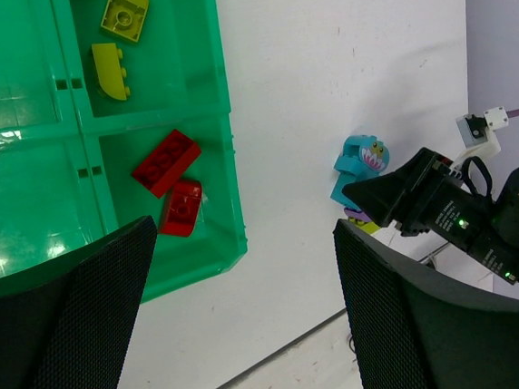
Trimming one side off the image so that the yellow-green lego located at [126, 10] stays in, which side goes, the right or left? right
Shifting the gripper to the camera's right: is that moving closer to the red lego located at [174, 155]? no
Suppose the red lego located at [174, 155] gets flicked horizontally so it leaves the picture as soon as possible. Does it go left or right? left
